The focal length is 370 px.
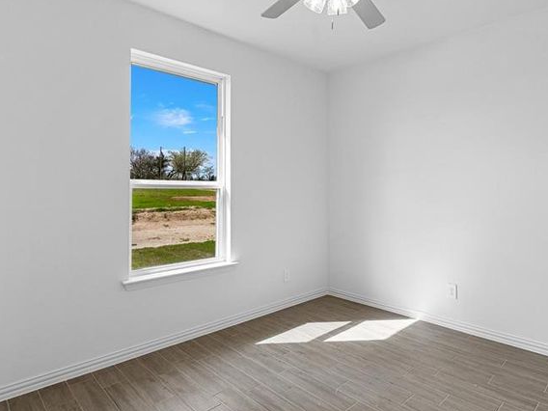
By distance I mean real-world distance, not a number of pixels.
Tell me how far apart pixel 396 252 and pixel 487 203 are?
1013 mm

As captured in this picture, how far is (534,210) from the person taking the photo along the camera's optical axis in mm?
2573

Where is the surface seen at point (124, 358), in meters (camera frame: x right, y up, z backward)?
(-1.03, -1.08, -2.82)

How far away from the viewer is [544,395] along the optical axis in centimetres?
206

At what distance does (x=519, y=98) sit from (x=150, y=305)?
3222 millimetres

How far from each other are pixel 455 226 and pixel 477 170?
51cm

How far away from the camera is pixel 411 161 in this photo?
3399 mm

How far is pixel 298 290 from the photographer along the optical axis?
397cm

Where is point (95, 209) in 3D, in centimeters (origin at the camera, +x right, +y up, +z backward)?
(-118, -2, -267)

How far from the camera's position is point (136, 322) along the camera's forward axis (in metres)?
2.88

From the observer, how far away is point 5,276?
2.36 meters

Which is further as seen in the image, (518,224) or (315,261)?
(315,261)

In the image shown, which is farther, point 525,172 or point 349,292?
point 349,292

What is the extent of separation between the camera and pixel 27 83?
94.1 inches

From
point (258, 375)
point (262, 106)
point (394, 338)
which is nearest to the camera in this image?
point (258, 375)

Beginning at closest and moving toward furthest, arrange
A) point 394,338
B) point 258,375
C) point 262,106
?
1. point 258,375
2. point 394,338
3. point 262,106

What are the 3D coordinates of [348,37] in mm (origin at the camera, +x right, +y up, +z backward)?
(669, 1481, -3160)

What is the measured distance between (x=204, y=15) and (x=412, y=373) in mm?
3003

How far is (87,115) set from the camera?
2615 millimetres

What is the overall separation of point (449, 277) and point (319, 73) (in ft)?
8.35

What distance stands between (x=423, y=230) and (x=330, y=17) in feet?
6.58

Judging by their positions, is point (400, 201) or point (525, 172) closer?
point (525, 172)

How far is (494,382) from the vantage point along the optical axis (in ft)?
7.35
